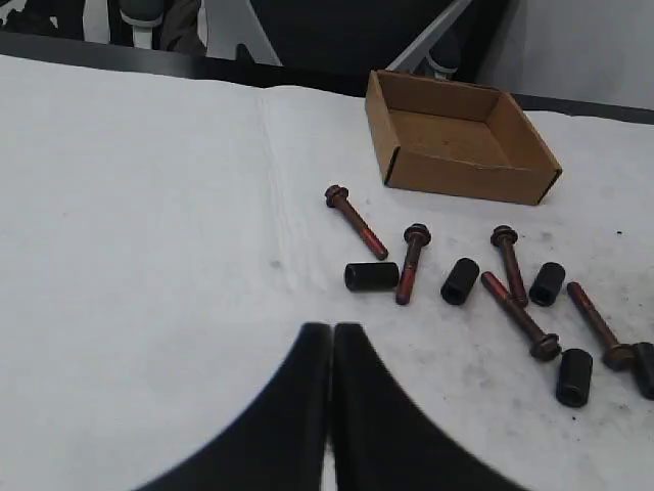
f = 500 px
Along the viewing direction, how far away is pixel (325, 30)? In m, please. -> 0.829 m
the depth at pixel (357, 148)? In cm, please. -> 44.3 cm
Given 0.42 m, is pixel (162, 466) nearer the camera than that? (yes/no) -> Yes
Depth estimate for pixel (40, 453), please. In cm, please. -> 22.5 cm
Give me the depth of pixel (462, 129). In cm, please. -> 49.8 cm
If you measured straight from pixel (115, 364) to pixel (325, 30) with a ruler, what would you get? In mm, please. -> 695 mm
